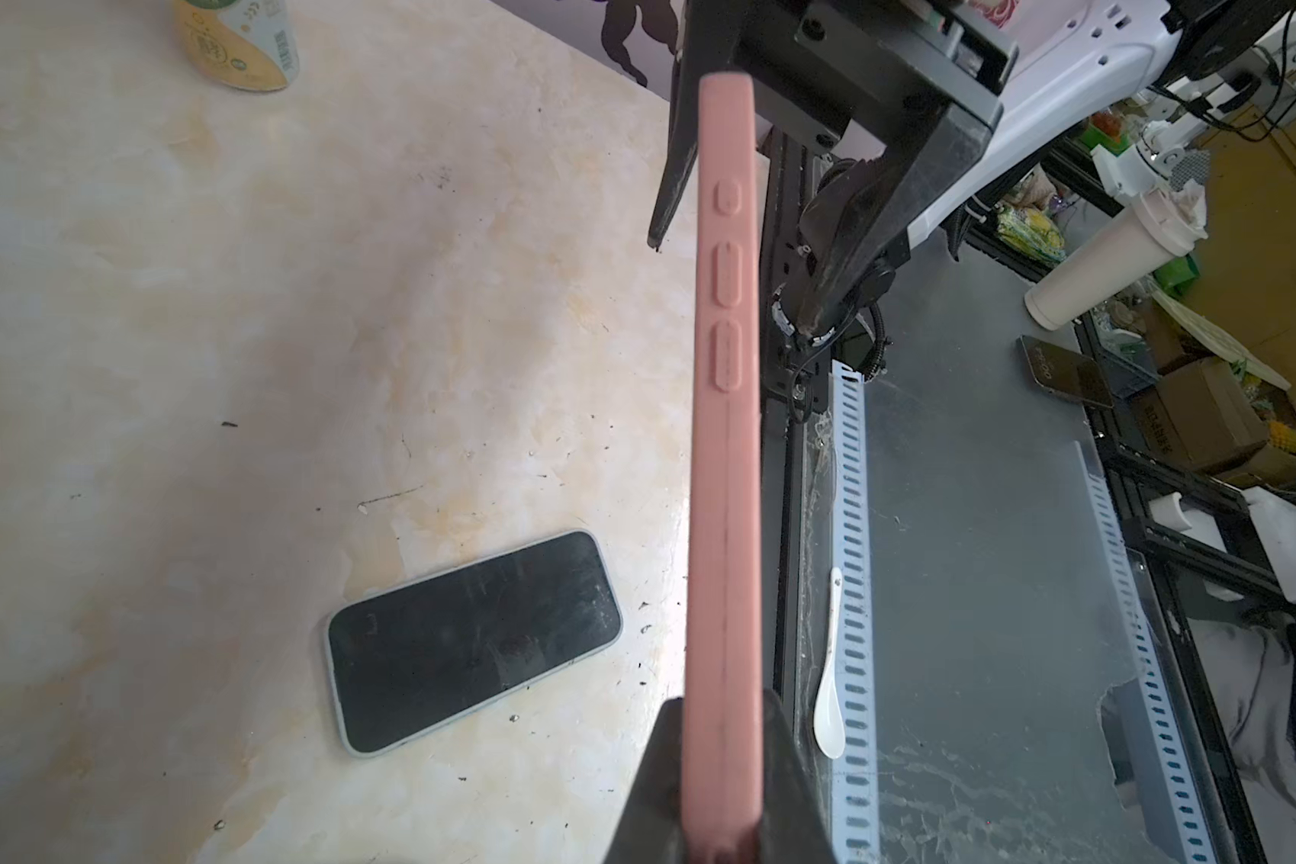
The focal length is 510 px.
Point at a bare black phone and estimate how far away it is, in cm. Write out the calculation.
Position in the image: (453, 640)
Opposite edges: (442, 573), (493, 700)
Apparent size = sqrt((493 - 442)**2 + (700 - 573)**2) = 137 px
Physical size ~ 7.3 cm
Depth = focal length * physical size / apparent size = 510 * 7.3 / 137 = 27.2 cm
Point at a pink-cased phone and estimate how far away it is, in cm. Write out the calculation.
Position in the image: (722, 627)
Opposite edges: (690, 493), (759, 493)
Apparent size = 759 - 690 = 69 px
Physical size ~ 1.0 cm
Depth = focal length * physical size / apparent size = 510 * 1.0 / 69 = 7.4 cm
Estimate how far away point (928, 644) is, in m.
0.429
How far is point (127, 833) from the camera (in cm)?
21.7
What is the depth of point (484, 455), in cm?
34.6
